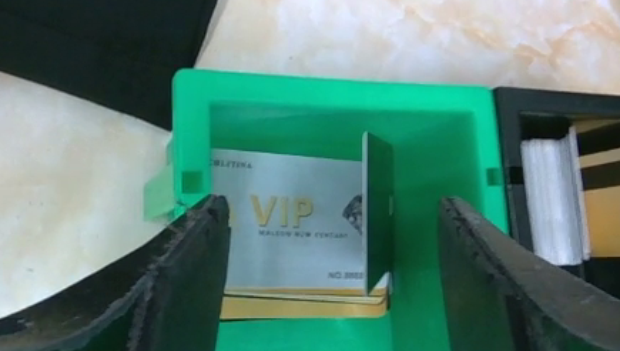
If I drew a straight line from pixel <431, 49> to pixel <53, 303>, how long would it be?
(A) 181 millimeters
(B) 267 millimeters
(B)
Work out how far pixel <456, 131> is from the camera's viewpoint.
(A) 350 millimeters
(B) 238 millimeters
(C) 517 millimeters
(D) 762 millimeters
(B)
Is it more than 220 millimeters from the camera to pixel <53, 303>?
(A) No
(B) Yes
(A)
Along the viewing direction, how far away is pixel <432, 40>?
(A) 321 millimeters
(B) 1056 millimeters
(C) 582 millimeters
(D) 1915 millimeters
(A)
Determine the distance from pixel <432, 40> to pixel <439, 303>.
(A) 219 millimeters
(B) 144 millimeters
(B)
Please report how much more distance separates the camera from pixel <431, 49> than from pixel <439, 303>.
(A) 128 millimeters
(B) 74 millimeters
(B)
Give me the depth of pixel <562, 254>.
(A) 449 millimeters
(B) 142 millimeters
(C) 253 millimeters
(D) 80 millimeters
(C)
Depth of pixel <416, 167> from the viewer?
(A) 264 millimeters
(B) 437 millimeters
(A)
